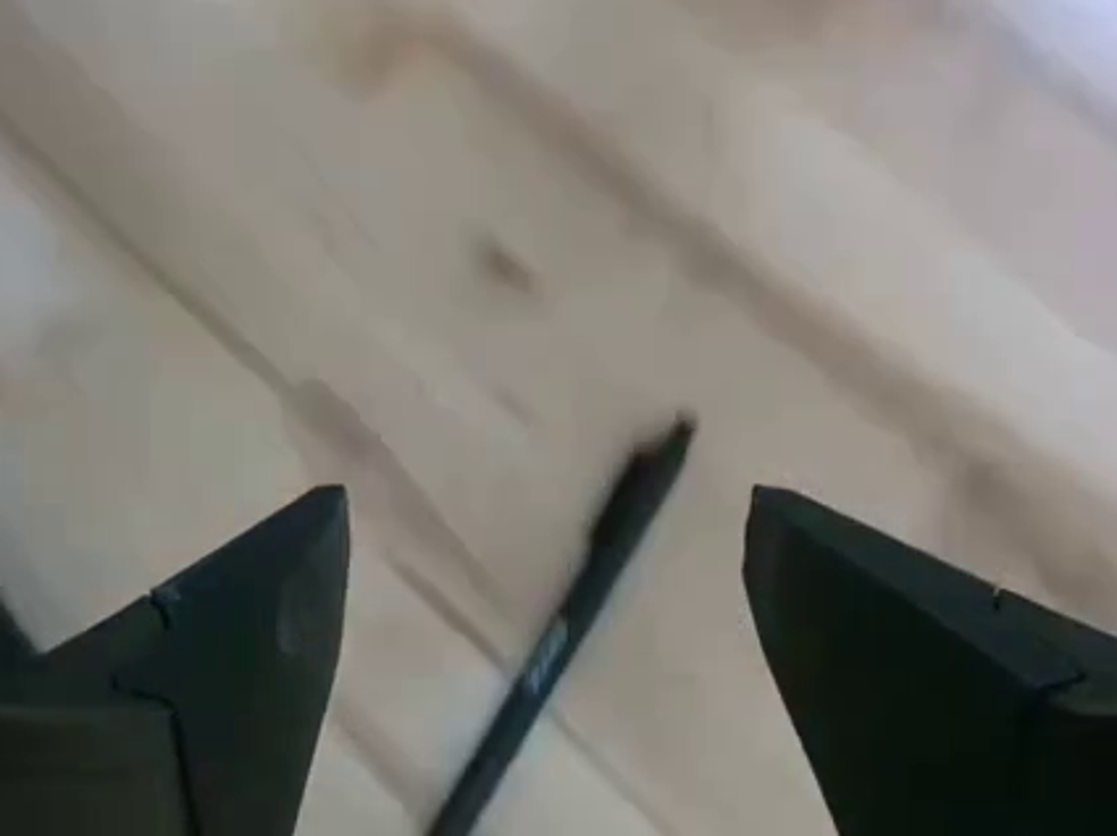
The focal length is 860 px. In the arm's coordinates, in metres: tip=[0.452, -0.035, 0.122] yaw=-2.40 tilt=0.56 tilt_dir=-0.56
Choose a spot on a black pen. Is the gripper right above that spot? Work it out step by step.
Black pen: at (639, 490)
Going straight down, the gripper lands at: (598, 534)
Error right in the picture ≈ 0.011 m
Error up in the picture ≈ 0.013 m
Picture right, in the arm's axes = (cos(yaw), sin(yaw)) = (cos(-2.40), sin(-2.40)) = (-0.737, -0.675)
Picture up, in the arm's axes = (-sin(yaw), cos(yaw)) = (0.675, -0.737)
Move = error right × picture right + error up × picture up = 0.011 × (-0.737, -0.675) + 0.013 × (0.675, -0.737) = (0.001, -0.017) m
New position = tip + move = (0.452, -0.035) + (0.001, -0.017) = (0.453, -0.052) m
Length of the move = √(0.001² + (-0.017)²) = 0.017 m
Lined up (within 0.02 m)? 0.017 < 0.02, so yes
